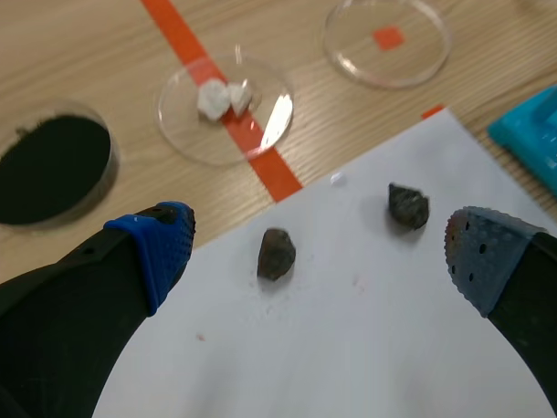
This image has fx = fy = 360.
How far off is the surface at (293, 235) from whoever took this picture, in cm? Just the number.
20.8
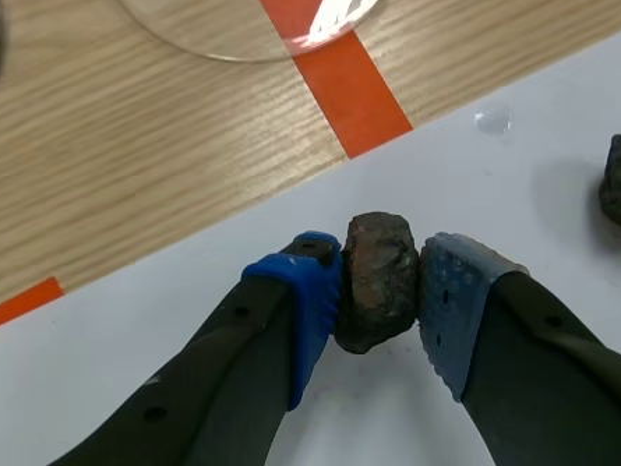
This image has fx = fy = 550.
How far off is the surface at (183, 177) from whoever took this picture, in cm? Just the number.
14.8
